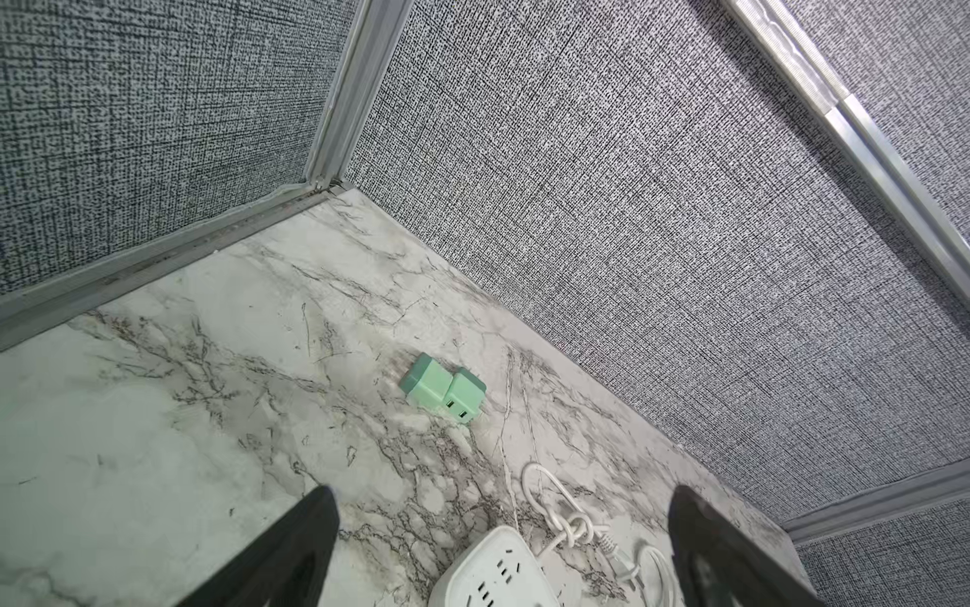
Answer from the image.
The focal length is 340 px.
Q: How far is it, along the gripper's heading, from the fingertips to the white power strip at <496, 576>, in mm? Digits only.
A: 86
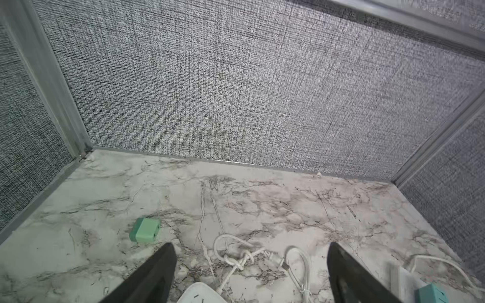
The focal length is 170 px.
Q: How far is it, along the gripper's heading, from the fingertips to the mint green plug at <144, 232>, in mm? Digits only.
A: 174
